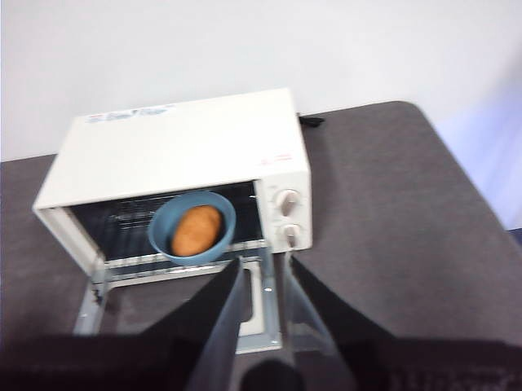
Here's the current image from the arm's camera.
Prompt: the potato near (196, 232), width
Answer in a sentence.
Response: To grasp the potato near (196, 232), the gripper must open about 5.9 centimetres.

